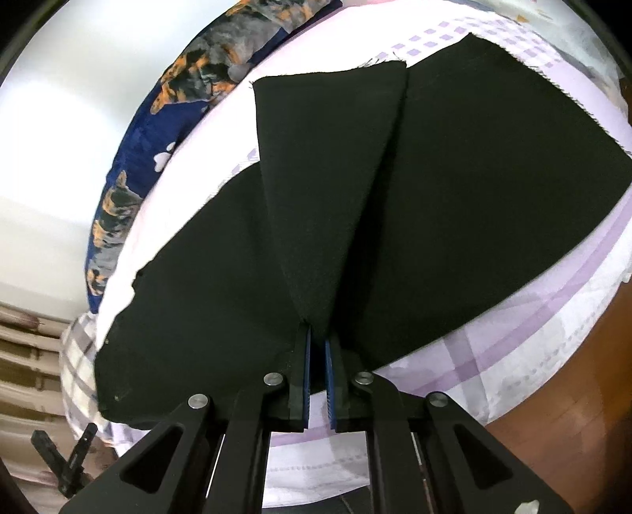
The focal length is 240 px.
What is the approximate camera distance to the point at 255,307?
15.7 centimetres

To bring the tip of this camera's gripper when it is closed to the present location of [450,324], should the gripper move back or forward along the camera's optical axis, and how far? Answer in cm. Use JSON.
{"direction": "back", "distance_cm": 2.7}

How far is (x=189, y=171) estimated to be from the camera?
1.049 feet

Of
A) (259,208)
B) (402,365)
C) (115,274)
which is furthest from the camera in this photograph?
(115,274)

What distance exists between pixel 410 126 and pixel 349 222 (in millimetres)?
83

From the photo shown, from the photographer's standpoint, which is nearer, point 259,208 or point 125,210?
point 259,208

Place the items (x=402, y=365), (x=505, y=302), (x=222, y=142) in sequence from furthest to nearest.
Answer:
(x=222, y=142), (x=402, y=365), (x=505, y=302)

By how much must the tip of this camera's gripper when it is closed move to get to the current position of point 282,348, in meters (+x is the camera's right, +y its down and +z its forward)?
(-0.021, 0.013, 0.013)

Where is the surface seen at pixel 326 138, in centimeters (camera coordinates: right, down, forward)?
(0.9, -9.0, 15.3)

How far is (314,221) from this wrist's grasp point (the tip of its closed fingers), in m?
0.064

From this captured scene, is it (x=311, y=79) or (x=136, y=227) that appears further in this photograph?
(x=136, y=227)

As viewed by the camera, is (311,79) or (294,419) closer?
(294,419)

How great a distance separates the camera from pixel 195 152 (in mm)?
331

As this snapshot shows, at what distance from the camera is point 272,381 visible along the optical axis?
8.0cm

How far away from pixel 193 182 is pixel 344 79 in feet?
0.786

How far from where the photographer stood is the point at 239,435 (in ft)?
0.176

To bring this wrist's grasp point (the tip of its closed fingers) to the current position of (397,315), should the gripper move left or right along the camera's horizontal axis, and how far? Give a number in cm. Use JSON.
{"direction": "right", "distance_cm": 4.0}

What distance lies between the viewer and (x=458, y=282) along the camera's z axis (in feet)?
0.342

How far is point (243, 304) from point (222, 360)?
0.046 meters

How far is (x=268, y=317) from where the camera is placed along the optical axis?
0.151 m

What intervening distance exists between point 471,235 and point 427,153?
0.190 ft

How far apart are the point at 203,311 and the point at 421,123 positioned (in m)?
0.212

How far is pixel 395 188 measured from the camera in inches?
5.15

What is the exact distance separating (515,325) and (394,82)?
190 millimetres

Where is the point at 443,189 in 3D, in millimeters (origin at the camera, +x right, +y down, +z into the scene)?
(71, -44, 117)

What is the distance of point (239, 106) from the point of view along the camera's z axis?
295mm

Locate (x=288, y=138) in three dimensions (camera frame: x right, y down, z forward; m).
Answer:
(-0.019, -0.098, 0.165)
